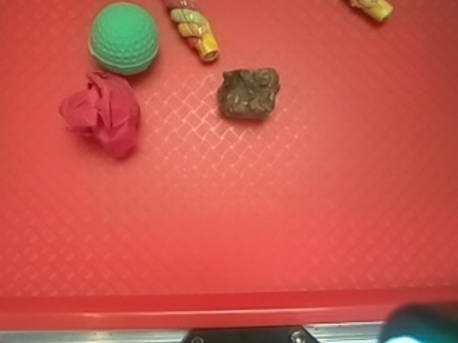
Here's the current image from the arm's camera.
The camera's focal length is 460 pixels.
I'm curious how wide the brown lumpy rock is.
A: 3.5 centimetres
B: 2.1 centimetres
A
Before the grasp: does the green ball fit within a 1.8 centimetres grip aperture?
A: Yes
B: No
B
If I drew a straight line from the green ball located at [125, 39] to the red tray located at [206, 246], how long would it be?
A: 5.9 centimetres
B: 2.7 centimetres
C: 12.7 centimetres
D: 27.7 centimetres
C
